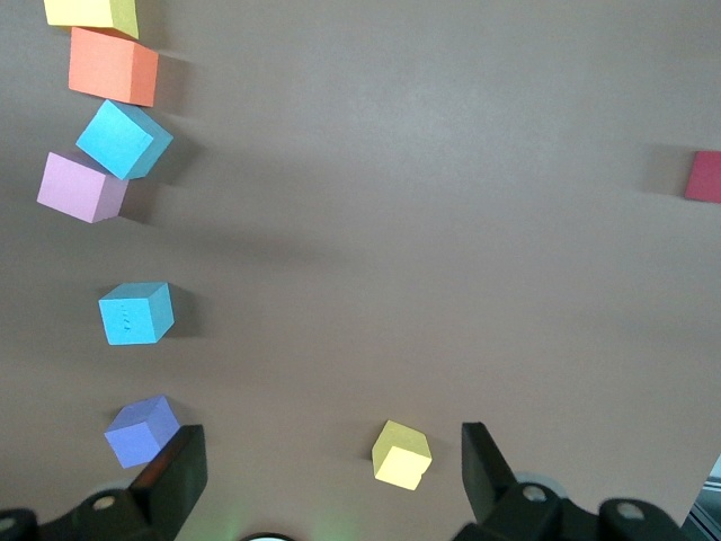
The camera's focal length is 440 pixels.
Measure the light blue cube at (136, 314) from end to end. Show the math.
Physical span ≈ 7.9 cm
Edge pixels: (134, 282), (138, 343)
Span in pixels = sqrt((138 - 134)^2 + (343 - 282)^2) = 61 px
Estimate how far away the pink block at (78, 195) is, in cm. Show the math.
Physical span ≈ 6.5 cm
Edge pixels: (71, 215), (92, 161)
Span in pixels = sqrt((92 - 71)^2 + (215 - 161)^2) = 58 px
Depth = focal length * physical span / span in pixels = 440 * 6.5 / 58 = 49.3 cm
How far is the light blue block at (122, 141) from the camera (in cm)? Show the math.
Physical span ≈ 7.6 cm
Edge pixels: (103, 166), (145, 113)
Span in pixels = sqrt((145 - 103)^2 + (166 - 113)^2) = 68 px
Depth = focal length * physical span / span in pixels = 440 * 7.6 / 68 = 49.2 cm
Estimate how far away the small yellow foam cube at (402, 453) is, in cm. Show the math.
Physical span ≈ 7.9 cm
Edge pixels: (390, 483), (412, 430)
Span in pixels = sqrt((412 - 390)^2 + (483 - 430)^2) = 57 px
Depth = focal length * physical span / span in pixels = 440 * 7.9 / 57 = 61.0 cm
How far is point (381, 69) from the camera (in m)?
0.507
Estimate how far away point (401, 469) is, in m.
0.603
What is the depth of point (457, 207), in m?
0.558
